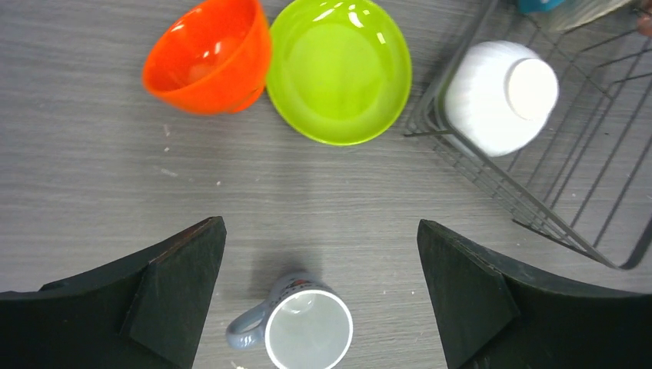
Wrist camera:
Input: If you had to point to where the white bowl @ [503, 90] isn't, would you point left or right of centre? Answer in JSON.
Output: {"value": "left"}
Input: After a quarter turn to the right, which edge would the small orange bowl @ [207, 63] be closer to, the bottom or top? Answer in JSON.
Output: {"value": "top"}
Input: Suppose the picture is shown in a mirror. Does the white bowl @ [503, 90] then appear on the right? Answer in JSON.
Output: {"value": "no"}
